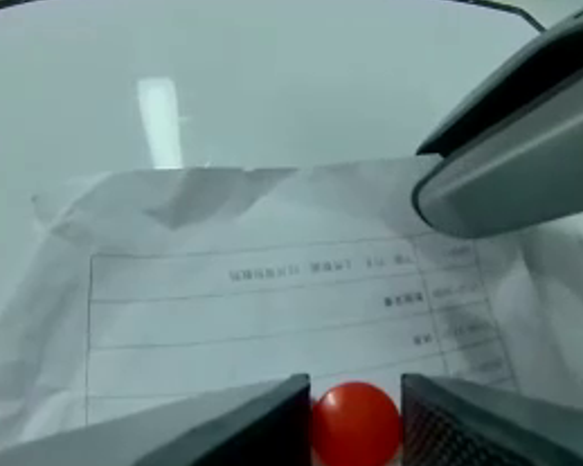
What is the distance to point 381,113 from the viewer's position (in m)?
0.179

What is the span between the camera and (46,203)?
5.39 inches

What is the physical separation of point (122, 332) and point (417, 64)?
8.99 inches

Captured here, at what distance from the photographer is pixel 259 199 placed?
0.493ft

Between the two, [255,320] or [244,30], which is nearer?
[255,320]

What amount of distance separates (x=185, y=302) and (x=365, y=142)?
11.4cm

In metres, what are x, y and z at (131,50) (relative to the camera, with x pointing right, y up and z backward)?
(-0.096, 0.103, -0.178)

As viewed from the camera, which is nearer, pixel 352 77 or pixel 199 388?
pixel 199 388

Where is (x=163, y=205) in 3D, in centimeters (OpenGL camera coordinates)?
(-5.5, 1.1, -14.3)

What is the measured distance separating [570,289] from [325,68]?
0.191 m

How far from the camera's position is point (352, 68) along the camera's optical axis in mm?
193

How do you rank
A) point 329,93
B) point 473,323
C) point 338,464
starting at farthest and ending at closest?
point 329,93, point 473,323, point 338,464

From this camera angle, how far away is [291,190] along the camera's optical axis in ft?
0.500

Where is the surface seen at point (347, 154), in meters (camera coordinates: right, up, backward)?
(0.027, 0.039, -0.163)

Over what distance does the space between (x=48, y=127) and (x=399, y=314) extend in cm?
18.7

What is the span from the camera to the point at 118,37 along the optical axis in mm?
182

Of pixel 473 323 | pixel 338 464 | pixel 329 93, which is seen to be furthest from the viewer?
pixel 329 93

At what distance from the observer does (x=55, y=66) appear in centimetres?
16.8

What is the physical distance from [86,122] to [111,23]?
0.284 feet

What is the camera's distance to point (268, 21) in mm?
205

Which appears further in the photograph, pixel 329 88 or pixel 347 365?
pixel 329 88

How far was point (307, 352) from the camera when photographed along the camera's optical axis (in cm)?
12.7

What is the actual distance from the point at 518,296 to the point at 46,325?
203 millimetres
